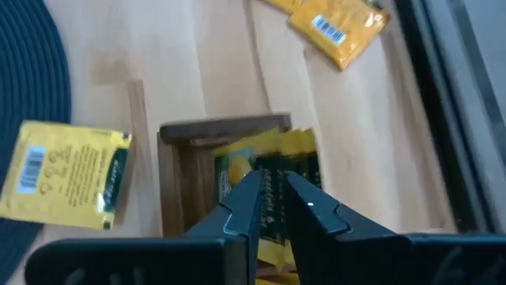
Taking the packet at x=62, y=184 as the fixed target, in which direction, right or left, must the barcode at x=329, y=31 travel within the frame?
left
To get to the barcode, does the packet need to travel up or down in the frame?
up
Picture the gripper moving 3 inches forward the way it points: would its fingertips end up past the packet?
yes
